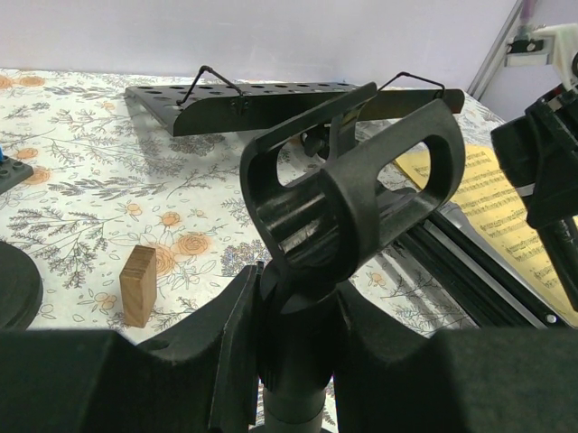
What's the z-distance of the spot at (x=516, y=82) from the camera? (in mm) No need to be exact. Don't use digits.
eight hundred twenty millimetres
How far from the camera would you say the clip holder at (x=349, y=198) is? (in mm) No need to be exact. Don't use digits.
seventy-six millimetres
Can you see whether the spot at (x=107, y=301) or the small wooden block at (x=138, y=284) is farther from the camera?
the spot at (x=107, y=301)
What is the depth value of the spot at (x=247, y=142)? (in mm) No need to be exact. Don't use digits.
five hundred fifteen millimetres
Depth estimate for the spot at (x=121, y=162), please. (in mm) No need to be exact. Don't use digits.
four hundred thirty-one millimetres
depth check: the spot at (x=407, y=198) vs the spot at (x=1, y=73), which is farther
the spot at (x=1, y=73)
